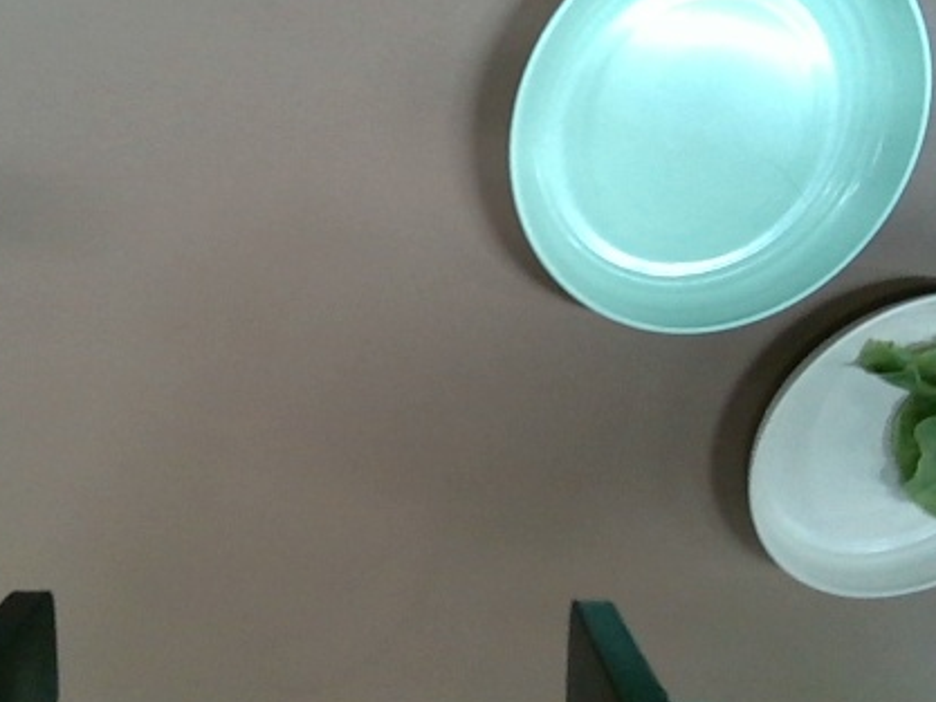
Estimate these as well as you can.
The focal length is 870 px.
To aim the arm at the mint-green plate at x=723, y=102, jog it 7.1in to the right and 5.5in up.
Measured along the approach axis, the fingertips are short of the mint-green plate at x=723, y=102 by 10.3in.
